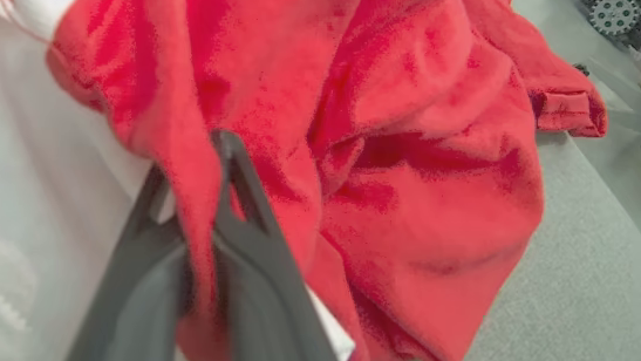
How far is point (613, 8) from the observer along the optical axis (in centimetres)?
245.7

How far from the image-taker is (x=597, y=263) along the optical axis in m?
0.394

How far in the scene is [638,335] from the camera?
0.383 metres

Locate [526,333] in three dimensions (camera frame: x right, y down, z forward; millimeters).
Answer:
(89, 68, 292)

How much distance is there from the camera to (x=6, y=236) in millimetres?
110

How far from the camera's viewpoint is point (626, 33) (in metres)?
2.451

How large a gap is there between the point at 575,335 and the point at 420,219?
7.22 inches

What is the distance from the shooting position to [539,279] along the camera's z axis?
32.7 centimetres

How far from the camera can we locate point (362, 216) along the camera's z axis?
0.576 feet

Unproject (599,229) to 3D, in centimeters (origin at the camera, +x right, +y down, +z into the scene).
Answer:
(17.7, 3.0, 42.7)

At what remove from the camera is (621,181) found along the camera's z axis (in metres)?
1.619

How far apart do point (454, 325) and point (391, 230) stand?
42 millimetres

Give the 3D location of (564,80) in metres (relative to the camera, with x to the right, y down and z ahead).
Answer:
(0.150, -0.065, 0.400)

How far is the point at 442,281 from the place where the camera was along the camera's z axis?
0.195 metres
